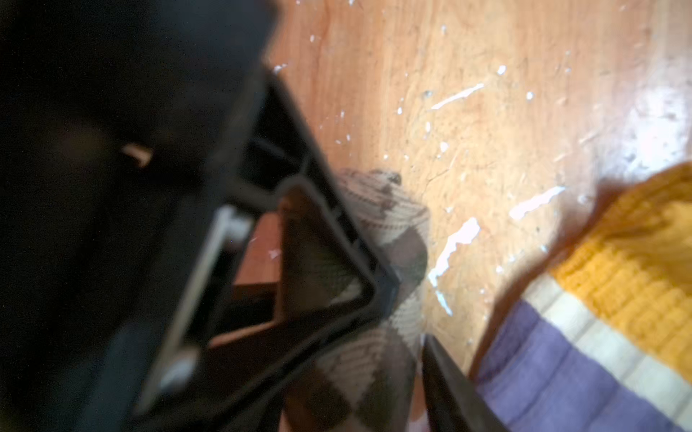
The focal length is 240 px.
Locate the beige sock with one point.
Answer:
(377, 366)

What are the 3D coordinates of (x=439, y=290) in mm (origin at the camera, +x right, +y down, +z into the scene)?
(39, 34, 107)

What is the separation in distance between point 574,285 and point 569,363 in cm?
2.4

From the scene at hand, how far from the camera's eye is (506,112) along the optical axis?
97 millimetres

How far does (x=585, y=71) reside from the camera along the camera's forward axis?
0.086 metres

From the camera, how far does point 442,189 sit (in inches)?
4.19

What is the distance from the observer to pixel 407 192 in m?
0.113

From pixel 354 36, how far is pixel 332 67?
0.057ft

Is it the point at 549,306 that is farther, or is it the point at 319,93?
the point at 319,93

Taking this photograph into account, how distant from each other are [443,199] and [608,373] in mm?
72

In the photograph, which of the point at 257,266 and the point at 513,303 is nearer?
the point at 513,303

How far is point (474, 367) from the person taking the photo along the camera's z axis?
10.1 centimetres

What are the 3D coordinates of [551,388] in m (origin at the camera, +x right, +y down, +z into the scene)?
(0.067, 0.056, 0.081)

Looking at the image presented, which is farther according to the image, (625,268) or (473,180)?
(473,180)

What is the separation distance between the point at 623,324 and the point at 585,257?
0.021 meters

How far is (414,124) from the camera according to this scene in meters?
0.112

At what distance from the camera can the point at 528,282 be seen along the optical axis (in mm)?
93

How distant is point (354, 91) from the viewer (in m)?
0.126
